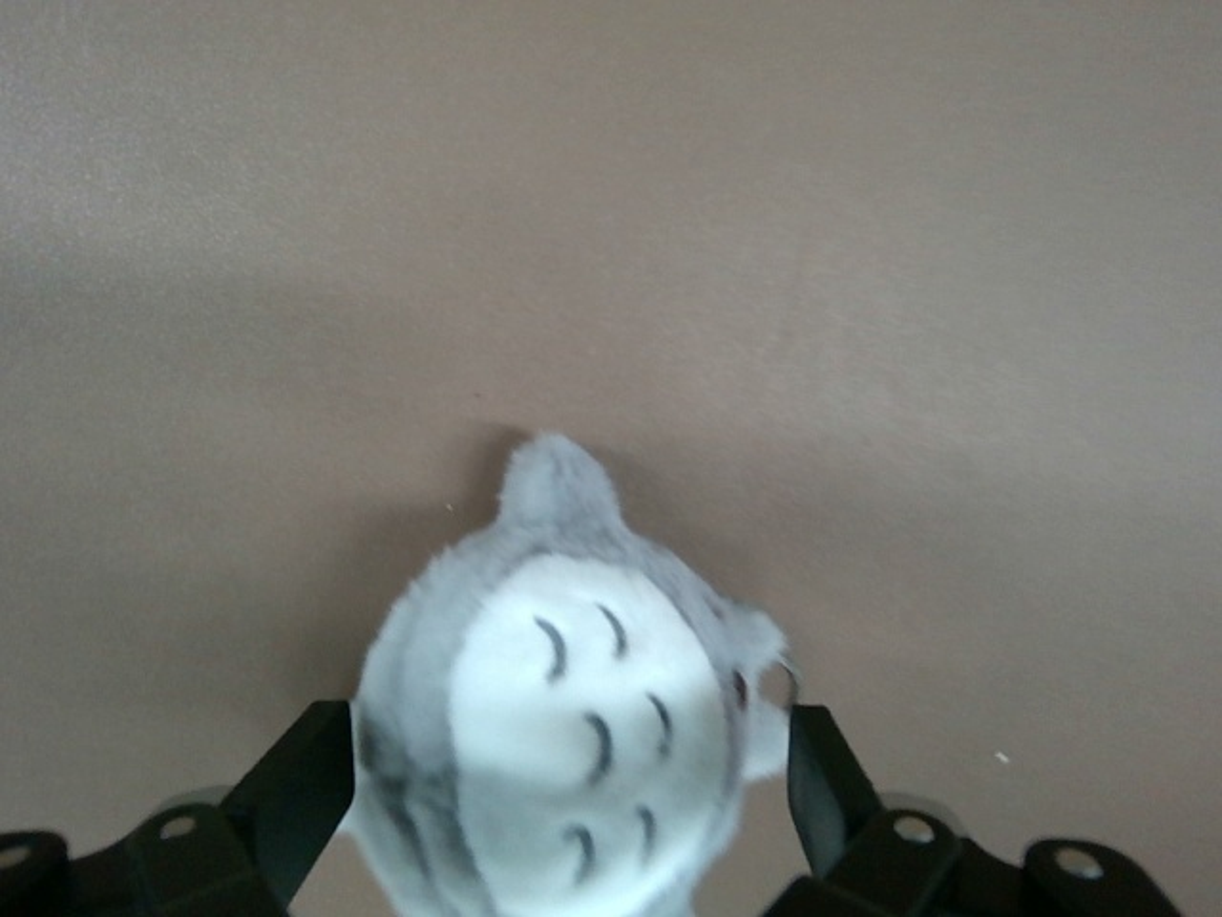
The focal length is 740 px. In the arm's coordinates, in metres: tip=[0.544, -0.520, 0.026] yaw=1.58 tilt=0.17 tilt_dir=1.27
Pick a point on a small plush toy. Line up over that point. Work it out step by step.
Small plush toy: pixel (566, 725)
Going straight down, the gripper lands at: (570, 746)
Error right in the picture ≈ -0.003 m
Error up in the picture ≈ 0.019 m
Picture right, in the arm's axes = (cos(yaw), sin(yaw)) = (cos(1.58), sin(1.58)) = (-0.009, 1.000)
Picture up, in the arm's axes = (-sin(yaw), cos(yaw)) = (-1.000, -0.009)
Move = error right × picture right + error up × picture up = -0.003 × (-0.009, 1.000) + 0.019 × (-1.000, -0.009) = (-0.019, -0.003) m
Target = tip + move = (0.544, -0.520) + (-0.019, -0.003) = (0.525, -0.523) m
Length of the move = √((-0.019)² + (-0.003)²) = 0.019 m
Lined up to begin with (within 0.02 m)? 0.019 < 0.02, so yes
